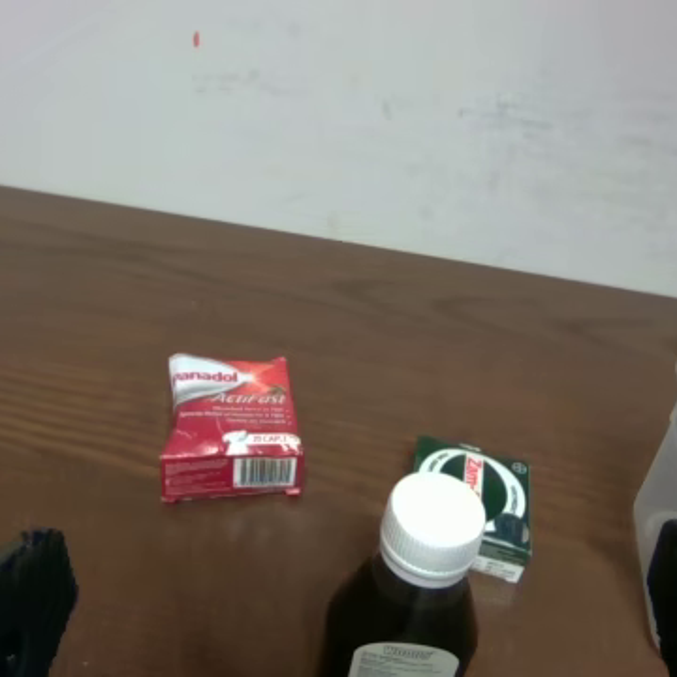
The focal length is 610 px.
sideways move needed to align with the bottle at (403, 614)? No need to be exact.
18 millimetres to the right.
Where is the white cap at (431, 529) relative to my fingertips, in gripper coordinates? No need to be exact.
25 millimetres to the right, 53 millimetres down, 62 millimetres forward.
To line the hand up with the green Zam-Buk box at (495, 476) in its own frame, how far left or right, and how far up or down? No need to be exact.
77 millimetres to the right, 131 millimetres down.
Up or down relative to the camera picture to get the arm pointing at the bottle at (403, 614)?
Down.
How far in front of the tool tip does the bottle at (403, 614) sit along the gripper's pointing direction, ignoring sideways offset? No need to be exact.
59 millimetres.
